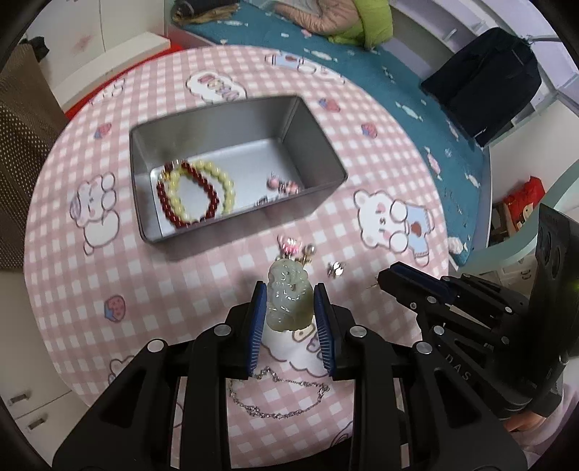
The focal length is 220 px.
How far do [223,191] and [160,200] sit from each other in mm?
59

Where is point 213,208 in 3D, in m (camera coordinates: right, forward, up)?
(-0.065, 0.180, 0.021)

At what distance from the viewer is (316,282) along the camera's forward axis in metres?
0.196

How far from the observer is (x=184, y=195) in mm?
181

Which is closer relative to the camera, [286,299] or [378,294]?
[286,299]

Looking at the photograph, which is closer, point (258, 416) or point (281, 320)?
point (281, 320)

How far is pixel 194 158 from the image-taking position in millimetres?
193

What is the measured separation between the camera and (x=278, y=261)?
0.130 meters

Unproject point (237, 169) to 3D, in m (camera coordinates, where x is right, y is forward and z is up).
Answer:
(-0.050, 0.203, 0.061)

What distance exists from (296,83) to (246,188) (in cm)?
19.4

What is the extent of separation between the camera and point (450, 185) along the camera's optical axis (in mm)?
754

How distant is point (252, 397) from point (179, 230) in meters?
0.151

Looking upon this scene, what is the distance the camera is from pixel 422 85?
99.0cm

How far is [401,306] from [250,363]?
204 mm

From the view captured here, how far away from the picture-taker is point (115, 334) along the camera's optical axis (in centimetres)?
13.1

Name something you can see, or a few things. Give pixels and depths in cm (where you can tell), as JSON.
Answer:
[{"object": "black garment", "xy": [485, 80]}, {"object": "pale green jade pendant", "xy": [290, 303], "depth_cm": 12.3}, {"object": "grey metal tin", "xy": [326, 188], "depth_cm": 15.0}, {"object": "silver chain", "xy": [279, 397]}]

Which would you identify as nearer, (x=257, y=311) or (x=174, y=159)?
(x=257, y=311)

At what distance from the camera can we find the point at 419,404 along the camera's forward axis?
0.043m
